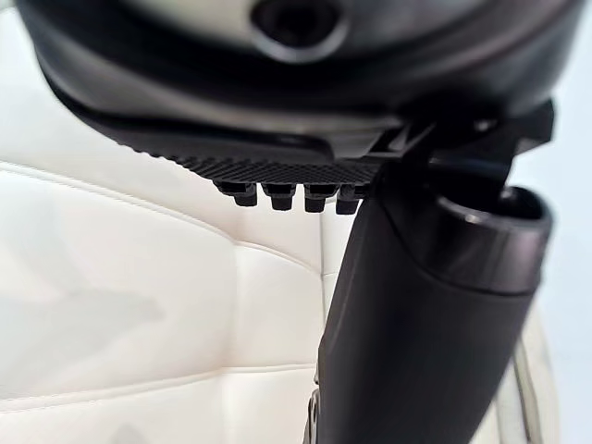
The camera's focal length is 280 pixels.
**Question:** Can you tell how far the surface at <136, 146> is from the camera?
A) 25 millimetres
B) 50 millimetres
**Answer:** B) 50 millimetres

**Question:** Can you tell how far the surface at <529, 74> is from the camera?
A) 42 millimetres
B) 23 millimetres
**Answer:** A) 42 millimetres

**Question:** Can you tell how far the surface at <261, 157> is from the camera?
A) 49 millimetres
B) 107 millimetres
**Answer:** A) 49 millimetres

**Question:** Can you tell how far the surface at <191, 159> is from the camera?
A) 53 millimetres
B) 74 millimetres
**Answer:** A) 53 millimetres

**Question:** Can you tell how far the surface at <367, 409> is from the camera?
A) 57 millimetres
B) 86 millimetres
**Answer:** A) 57 millimetres

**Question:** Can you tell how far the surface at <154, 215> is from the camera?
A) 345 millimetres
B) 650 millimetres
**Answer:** A) 345 millimetres

